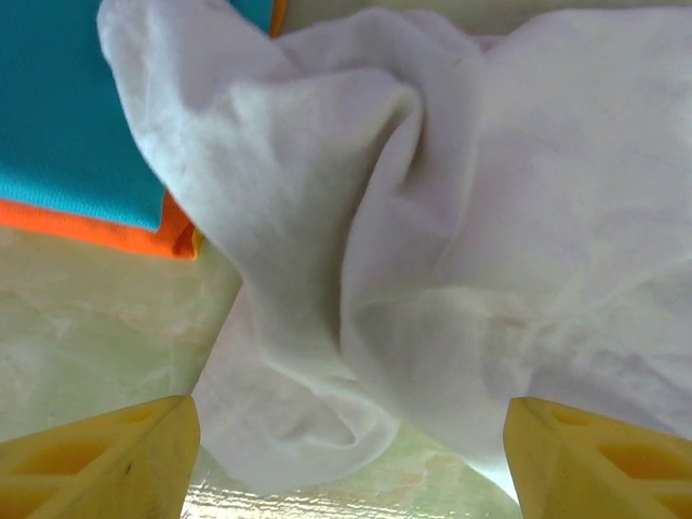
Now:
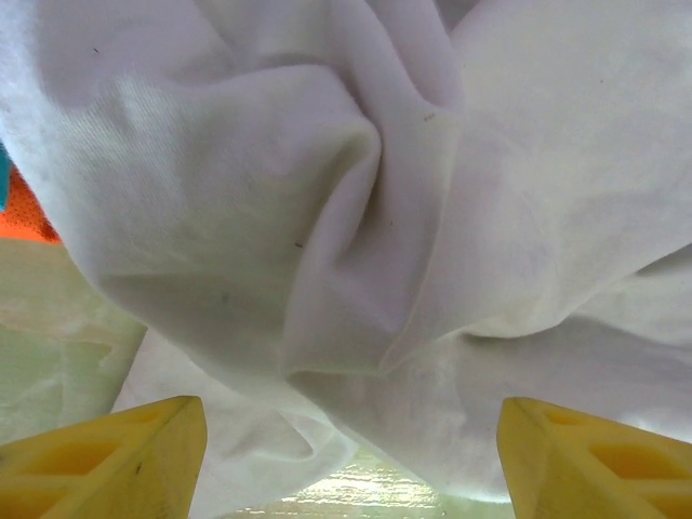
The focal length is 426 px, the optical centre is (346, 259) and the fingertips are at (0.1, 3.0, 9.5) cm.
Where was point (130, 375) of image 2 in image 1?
[206, 367]
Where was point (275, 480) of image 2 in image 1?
[323, 464]
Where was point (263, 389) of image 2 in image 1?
[314, 377]
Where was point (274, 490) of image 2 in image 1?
[322, 473]
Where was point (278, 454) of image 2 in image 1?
[325, 440]
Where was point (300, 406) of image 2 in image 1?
[345, 391]
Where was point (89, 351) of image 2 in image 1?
[190, 349]
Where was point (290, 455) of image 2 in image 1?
[335, 442]
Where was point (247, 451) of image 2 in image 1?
[299, 436]
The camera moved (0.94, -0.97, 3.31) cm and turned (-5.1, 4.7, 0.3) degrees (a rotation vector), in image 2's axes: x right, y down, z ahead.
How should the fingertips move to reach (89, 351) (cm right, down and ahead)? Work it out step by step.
In image 1: (190, 349)
Lens distortion: small
Corrected for the turn = (190, 349) rotated by (5.1, -4.7, -0.3) degrees = (152, 313)
Parallax in x = 152 - 89 = 63 px
Pixels from centre = 152 - 346 = -194 px
Depth = (focal length · move right - pixels from centre · move ahead) / parallax = (426 · 0.94 - (-194) · 3.31) / 63 = (400.44 - (-642.14)) / 63 = 1042.58 / 63 = 16.5 cm
Right of the camera ≈ -10.1 cm
Down from the camera ≈ 3.6 cm
Offset = (right, down, depth) - fingertips = (-10.1, 3.6, 16.5) - (0.1, 3.0, 9.5) = (-10.2, 0.6, 7.0) cm
Is that point where the fingertips would close? no
